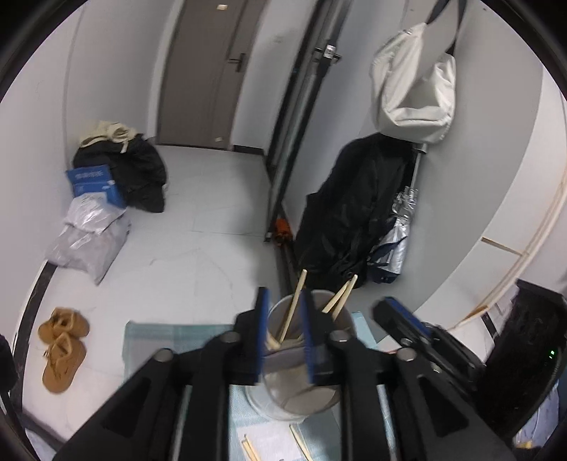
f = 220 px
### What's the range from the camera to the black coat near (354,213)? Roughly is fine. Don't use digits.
Forty-three centimetres

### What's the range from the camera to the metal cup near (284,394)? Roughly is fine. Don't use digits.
Eighteen centimetres

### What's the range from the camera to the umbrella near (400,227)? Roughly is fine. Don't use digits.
Forty-two centimetres

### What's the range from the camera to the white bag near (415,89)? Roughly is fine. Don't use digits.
Thirty-three centimetres

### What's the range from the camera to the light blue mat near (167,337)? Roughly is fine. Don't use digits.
Twenty-eight centimetres

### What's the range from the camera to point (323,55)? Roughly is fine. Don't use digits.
Fifty-nine centimetres

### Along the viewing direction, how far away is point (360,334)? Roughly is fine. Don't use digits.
Thirty-eight centimetres

